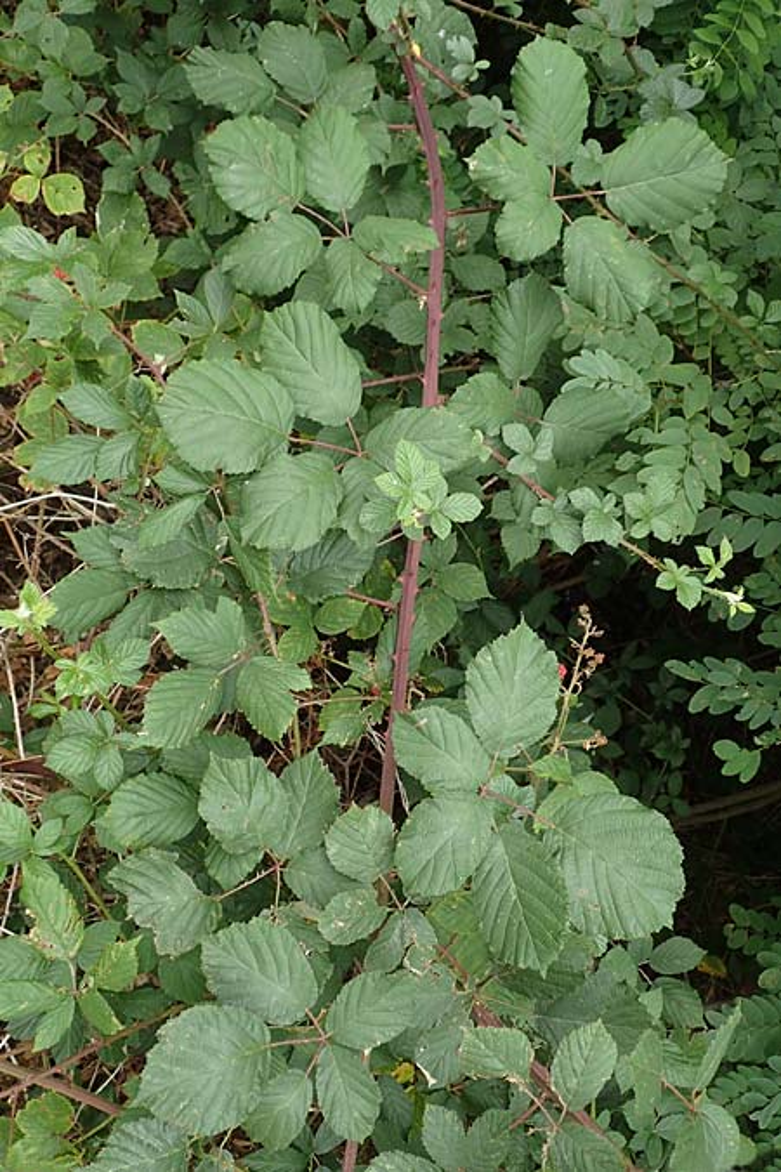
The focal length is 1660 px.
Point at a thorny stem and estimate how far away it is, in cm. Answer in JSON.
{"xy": [427, 401], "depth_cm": 96.2}
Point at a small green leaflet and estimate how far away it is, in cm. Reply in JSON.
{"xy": [521, 900], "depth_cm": 85.5}
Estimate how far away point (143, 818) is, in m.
0.946
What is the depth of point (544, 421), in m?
1.021
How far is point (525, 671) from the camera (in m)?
0.888
